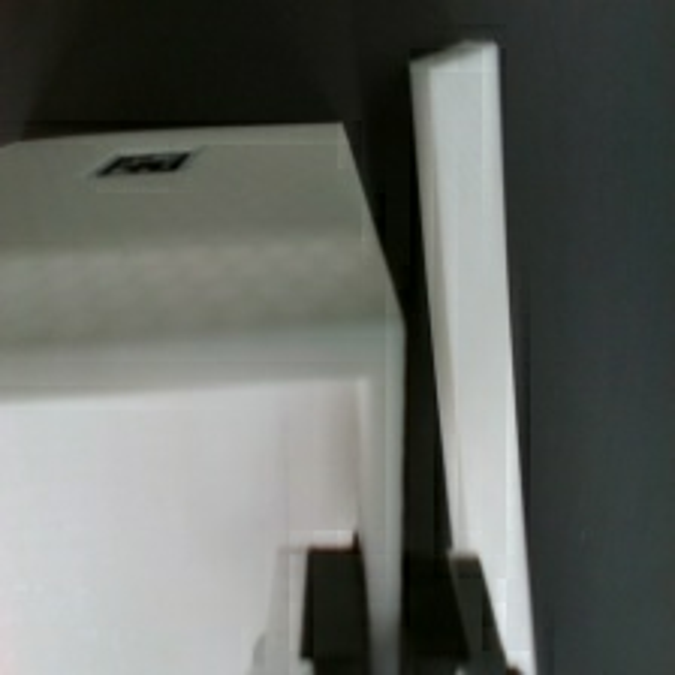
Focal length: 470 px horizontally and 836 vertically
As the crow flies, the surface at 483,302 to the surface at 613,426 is 3in.
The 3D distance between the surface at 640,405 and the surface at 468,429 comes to 4in.
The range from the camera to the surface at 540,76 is 7in.
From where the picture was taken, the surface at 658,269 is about 8in away.
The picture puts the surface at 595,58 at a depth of 7in.
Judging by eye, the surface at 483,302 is 6in from the camera.
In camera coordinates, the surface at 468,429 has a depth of 7in.
